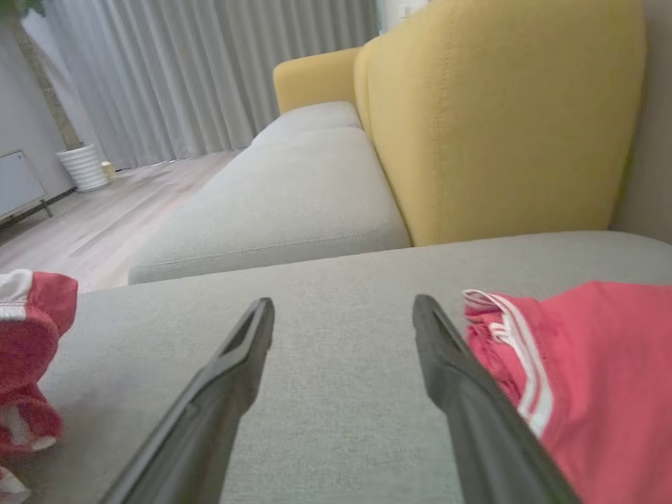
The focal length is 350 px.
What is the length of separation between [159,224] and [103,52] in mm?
2645

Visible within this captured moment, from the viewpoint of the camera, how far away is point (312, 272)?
17.24 inches

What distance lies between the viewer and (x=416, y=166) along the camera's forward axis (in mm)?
589

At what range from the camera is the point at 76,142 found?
3165 mm

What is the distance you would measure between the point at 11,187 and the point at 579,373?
125.37 inches

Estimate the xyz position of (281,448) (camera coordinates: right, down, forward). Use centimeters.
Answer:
(-3.8, 13.4, 22.5)

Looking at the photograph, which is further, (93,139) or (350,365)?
(93,139)

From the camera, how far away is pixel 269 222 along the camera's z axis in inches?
27.04

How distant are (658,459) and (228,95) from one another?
13.286 ft

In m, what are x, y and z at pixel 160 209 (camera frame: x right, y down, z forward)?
(-1.123, -0.269, 2.229)

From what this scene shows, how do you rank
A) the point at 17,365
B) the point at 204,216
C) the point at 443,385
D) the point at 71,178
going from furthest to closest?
the point at 71,178 > the point at 204,216 > the point at 17,365 > the point at 443,385

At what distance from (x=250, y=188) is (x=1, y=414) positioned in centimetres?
69.9

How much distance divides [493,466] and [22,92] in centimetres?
412.9

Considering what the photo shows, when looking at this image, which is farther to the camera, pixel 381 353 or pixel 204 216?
pixel 204 216

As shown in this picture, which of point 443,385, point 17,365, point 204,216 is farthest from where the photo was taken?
point 204,216

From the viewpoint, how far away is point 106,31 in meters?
3.365

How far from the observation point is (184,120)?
3727 mm

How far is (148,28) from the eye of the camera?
336.1 centimetres

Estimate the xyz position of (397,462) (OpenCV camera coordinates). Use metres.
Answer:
(0.038, 0.132, 0.206)

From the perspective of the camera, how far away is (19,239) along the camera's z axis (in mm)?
2232

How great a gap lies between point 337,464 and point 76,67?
15.161 feet

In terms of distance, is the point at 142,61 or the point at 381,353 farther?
the point at 142,61

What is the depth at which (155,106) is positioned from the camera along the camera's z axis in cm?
366.1
